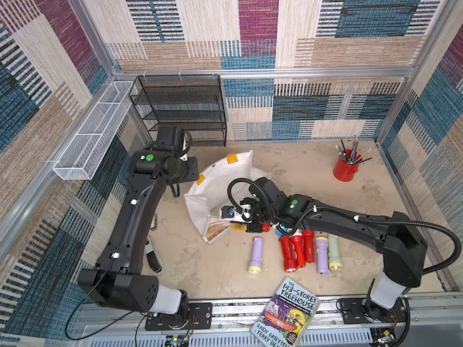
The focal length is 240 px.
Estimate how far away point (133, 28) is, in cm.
83.1
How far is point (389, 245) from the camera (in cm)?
44.7
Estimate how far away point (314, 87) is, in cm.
104.3
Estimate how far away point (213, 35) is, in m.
0.852
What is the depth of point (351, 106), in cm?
112.4
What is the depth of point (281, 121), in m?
1.182
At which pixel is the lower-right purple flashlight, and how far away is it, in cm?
(322, 246), 85.8 cm
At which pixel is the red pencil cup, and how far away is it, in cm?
(345, 168), 101.0 cm
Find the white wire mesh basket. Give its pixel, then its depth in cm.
(109, 113), 86.1 cm
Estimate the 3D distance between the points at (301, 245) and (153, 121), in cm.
87.8
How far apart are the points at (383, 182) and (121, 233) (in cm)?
104.7
